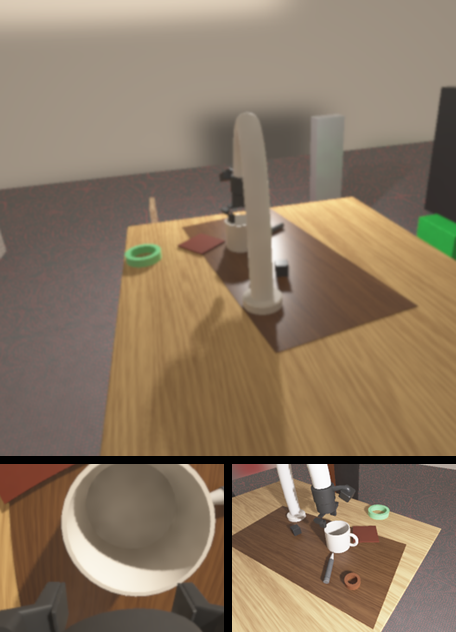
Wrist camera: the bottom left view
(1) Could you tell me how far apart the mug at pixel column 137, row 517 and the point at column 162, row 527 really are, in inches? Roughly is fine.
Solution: 1 inch
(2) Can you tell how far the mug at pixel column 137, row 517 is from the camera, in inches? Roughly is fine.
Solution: 8 inches
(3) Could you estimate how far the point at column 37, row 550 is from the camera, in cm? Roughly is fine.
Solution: 21 centimeters
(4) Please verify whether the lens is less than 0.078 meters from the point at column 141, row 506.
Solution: no
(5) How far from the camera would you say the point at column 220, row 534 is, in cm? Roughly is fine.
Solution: 20 centimeters
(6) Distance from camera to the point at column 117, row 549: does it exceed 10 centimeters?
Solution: yes
